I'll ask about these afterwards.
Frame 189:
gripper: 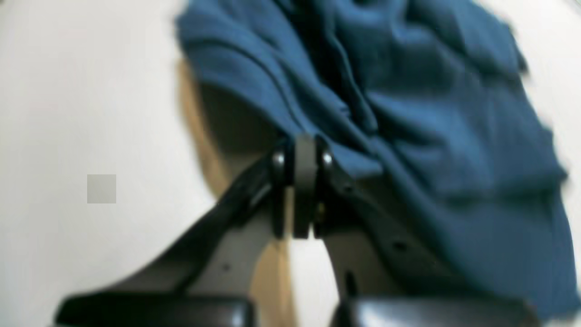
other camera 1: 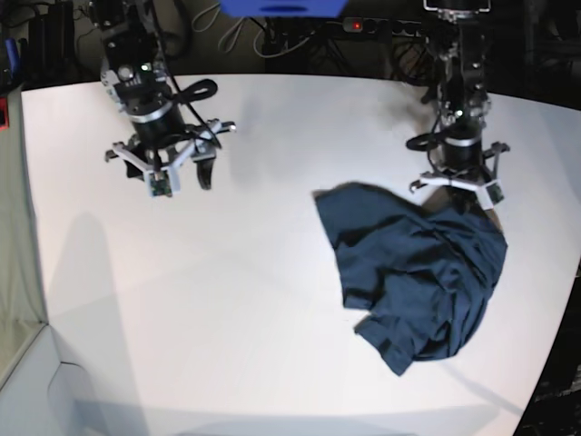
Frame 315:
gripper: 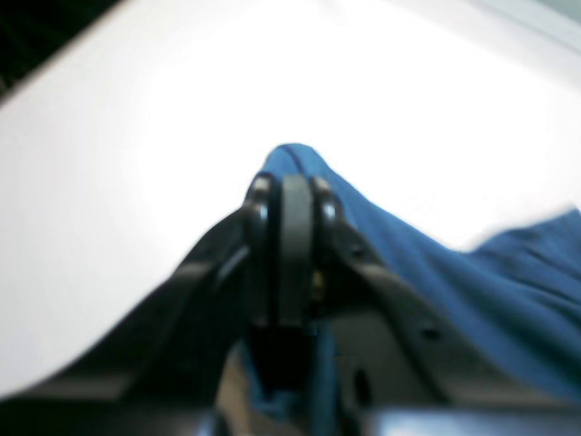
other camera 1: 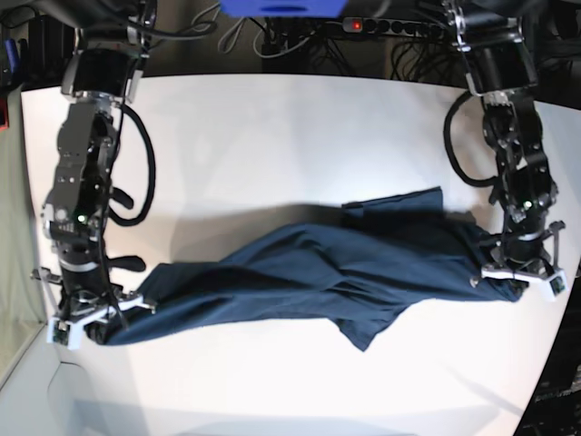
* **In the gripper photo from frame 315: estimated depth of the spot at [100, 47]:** 31.7 centimetres
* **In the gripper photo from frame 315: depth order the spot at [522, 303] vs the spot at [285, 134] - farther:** the spot at [285, 134]
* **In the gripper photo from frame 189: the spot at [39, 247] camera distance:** 12.8 centimetres
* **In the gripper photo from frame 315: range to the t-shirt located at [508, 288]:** 25.2 centimetres
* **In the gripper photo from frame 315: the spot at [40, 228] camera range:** 23.4 centimetres
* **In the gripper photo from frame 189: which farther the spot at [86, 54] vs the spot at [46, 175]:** the spot at [86, 54]
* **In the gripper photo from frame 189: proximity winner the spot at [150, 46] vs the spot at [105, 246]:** the spot at [105, 246]
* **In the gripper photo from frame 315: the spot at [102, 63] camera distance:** 30.8 centimetres
